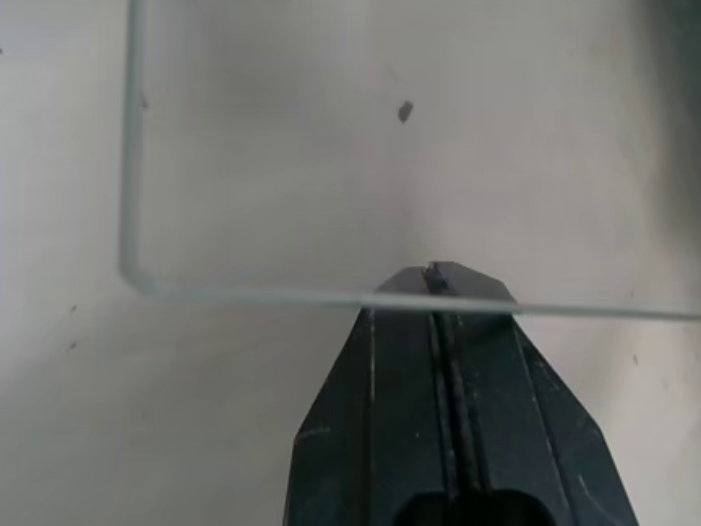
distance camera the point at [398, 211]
It's 114 millimeters away.

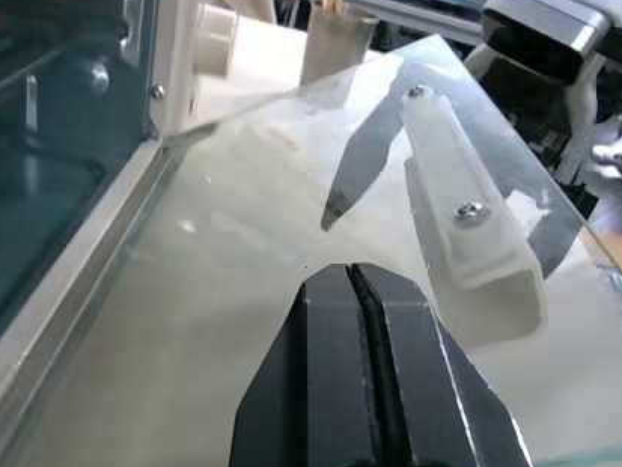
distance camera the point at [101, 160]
It's 332 millimeters away.

